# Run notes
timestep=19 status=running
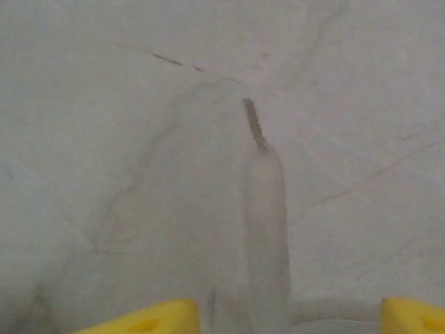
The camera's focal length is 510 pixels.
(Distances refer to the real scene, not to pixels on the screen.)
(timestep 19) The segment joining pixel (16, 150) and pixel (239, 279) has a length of 8.7 cm.
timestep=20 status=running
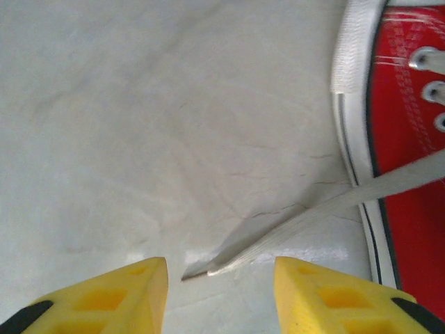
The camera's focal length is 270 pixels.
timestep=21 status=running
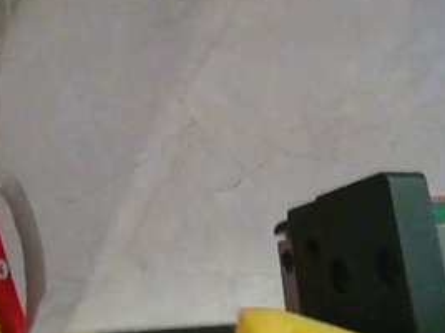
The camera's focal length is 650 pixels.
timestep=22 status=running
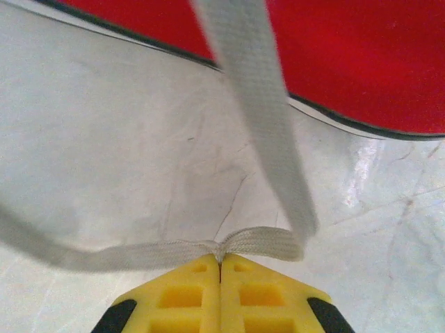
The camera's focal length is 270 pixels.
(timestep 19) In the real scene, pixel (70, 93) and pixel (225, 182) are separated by 6.0 cm, point to point.
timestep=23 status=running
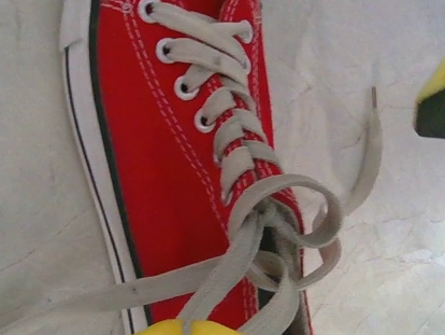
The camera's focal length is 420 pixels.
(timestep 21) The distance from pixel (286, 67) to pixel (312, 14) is 5.0 cm.
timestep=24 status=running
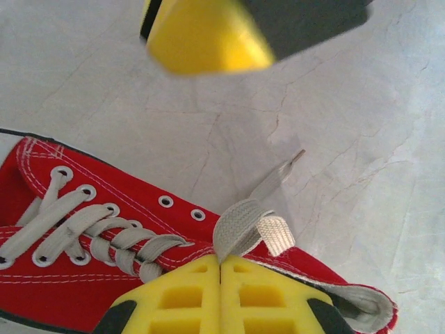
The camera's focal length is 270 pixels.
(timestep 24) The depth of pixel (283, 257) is 13.5 cm.
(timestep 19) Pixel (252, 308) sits 18.7 cm from the camera.
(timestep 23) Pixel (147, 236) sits 15.1 cm from the camera.
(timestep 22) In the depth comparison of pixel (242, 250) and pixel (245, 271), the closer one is pixel (245, 271).
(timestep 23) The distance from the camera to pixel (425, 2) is 38.5 cm.
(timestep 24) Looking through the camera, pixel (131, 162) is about 19.1 cm away.
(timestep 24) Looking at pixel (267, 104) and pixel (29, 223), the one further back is pixel (267, 104).
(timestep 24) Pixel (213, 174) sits 20.6 cm from the camera.
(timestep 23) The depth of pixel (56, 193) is 16.3 cm.
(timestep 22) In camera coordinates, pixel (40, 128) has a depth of 10.8 cm.
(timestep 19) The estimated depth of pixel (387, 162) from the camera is 19.2 cm.
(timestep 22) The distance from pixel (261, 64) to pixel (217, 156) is 3.8 cm.
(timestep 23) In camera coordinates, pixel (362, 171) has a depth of 29.2 cm.
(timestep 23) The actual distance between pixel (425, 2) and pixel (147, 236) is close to 35.0 cm.
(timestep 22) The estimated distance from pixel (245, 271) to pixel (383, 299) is 8.5 cm.
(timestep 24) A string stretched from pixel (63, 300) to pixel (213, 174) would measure 12.0 cm.
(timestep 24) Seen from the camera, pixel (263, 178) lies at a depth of 21.6 cm.
